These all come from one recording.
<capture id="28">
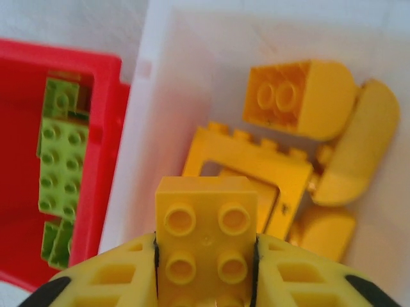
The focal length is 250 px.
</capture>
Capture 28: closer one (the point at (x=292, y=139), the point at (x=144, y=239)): The point at (x=144, y=239).
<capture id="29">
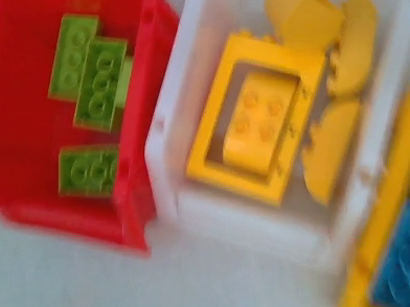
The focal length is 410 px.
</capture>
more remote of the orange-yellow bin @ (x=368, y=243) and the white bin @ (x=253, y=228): The white bin.
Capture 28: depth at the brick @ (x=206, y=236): 7.8cm.
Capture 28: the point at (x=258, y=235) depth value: 8.8cm.
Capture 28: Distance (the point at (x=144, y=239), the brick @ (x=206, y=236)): 2.2cm.
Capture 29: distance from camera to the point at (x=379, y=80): 20.5cm.
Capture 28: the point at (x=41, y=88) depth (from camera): 19.9cm.
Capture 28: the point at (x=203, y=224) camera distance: 7.8cm.
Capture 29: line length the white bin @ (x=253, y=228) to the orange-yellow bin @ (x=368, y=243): 7.1cm.
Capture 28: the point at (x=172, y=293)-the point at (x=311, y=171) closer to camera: The point at (x=172, y=293).
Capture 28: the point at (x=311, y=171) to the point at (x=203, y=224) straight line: 7.3cm.
